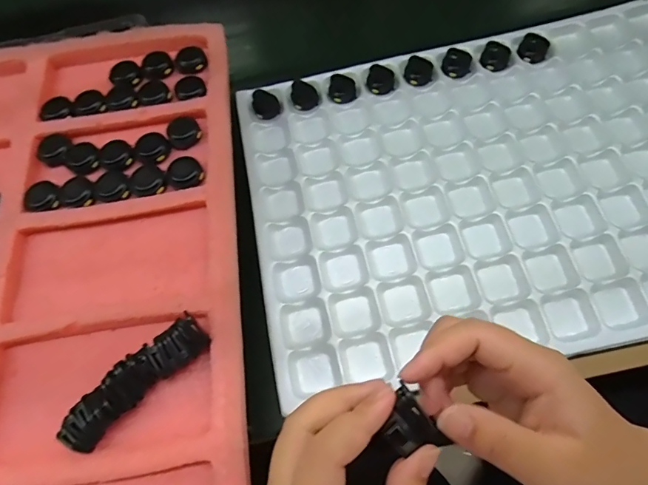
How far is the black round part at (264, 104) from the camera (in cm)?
47.4
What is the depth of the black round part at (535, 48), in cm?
47.4
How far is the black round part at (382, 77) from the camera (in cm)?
47.2
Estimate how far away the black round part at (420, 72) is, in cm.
47.2
